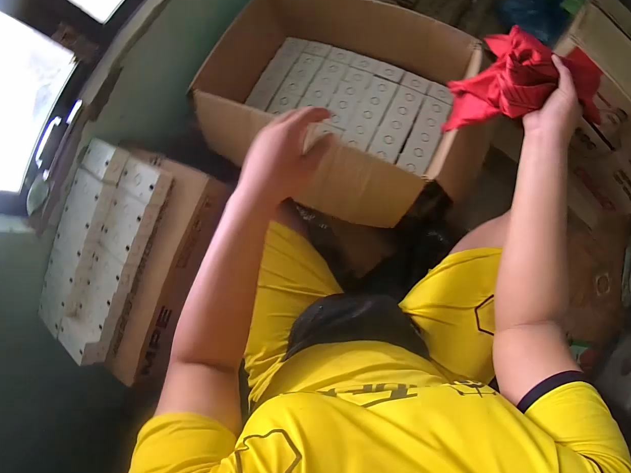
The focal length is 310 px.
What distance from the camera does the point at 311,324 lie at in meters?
0.461

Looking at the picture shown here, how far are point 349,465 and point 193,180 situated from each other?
50.2 cm

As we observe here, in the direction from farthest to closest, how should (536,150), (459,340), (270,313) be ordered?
(270,313) > (459,340) > (536,150)

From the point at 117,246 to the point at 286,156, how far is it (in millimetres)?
407

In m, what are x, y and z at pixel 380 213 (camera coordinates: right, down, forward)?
(0.110, -0.039, 0.523)

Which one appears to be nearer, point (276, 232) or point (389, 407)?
point (389, 407)

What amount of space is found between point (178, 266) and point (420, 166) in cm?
52.0

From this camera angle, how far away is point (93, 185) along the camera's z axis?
1.605 feet

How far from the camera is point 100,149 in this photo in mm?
484

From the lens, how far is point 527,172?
0.312 metres

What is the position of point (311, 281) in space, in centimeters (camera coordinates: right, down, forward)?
(-0.8, 7.6, 52.5)

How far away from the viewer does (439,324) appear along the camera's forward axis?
0.411 metres

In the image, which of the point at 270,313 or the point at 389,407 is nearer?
the point at 389,407

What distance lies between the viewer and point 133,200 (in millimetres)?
519

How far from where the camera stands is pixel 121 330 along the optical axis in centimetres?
53.7

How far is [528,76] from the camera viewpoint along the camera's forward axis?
0.273 m

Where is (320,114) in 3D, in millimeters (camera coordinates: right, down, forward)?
(4, -154, 373)

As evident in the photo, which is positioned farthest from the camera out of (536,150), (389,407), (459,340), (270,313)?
(270,313)

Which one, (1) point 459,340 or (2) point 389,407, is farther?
(1) point 459,340

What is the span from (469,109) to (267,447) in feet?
1.670

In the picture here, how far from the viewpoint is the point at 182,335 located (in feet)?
1.143

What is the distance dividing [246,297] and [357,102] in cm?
50.5

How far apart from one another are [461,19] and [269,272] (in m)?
0.933
